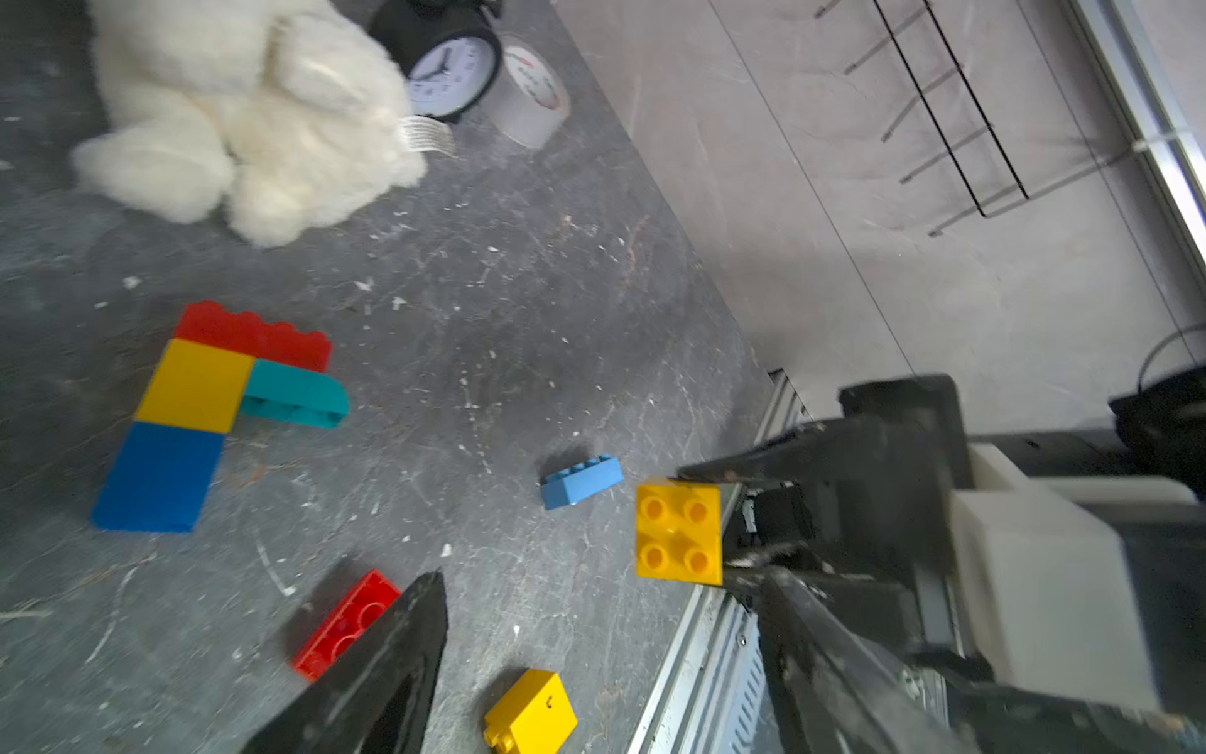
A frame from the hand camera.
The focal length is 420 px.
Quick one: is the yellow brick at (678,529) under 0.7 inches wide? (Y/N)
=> N.
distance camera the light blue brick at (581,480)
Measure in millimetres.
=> Approx. 330 millimetres.
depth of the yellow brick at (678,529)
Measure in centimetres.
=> Approx. 15.0 centimetres.
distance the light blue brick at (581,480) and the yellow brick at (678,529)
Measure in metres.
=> Approx. 0.188 metres.
